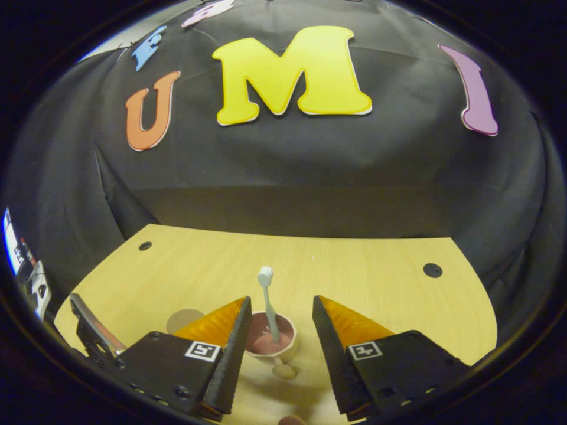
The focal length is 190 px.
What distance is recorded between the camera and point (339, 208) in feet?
1.388

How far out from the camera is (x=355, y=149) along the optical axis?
344 mm

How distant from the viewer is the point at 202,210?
0.531m

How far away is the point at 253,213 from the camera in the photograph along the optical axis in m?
0.492

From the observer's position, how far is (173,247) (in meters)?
0.499

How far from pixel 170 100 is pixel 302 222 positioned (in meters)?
0.571

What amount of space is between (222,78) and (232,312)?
0.529 metres

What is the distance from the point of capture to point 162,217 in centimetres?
61.3

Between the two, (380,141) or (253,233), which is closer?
(380,141)

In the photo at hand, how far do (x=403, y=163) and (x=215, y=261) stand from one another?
499 mm

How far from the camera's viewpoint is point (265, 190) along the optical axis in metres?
0.443

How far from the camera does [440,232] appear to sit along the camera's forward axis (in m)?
0.385

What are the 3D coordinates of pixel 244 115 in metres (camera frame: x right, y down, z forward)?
(-0.088, -0.254, 0.377)

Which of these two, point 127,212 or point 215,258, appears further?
point 127,212

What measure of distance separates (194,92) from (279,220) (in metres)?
0.474

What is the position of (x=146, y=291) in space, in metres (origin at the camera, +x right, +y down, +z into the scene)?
(-0.328, 0.211, 0.328)

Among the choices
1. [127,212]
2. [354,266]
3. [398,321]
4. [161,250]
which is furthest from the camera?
[127,212]

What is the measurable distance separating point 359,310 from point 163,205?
670 mm

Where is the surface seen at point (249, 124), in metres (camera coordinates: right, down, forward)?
(-0.077, -0.228, 0.384)

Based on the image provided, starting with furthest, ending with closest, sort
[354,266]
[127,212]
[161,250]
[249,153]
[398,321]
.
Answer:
[127,212]
[161,250]
[249,153]
[354,266]
[398,321]

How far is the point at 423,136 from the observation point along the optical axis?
278 millimetres

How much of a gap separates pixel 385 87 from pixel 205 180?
500 millimetres
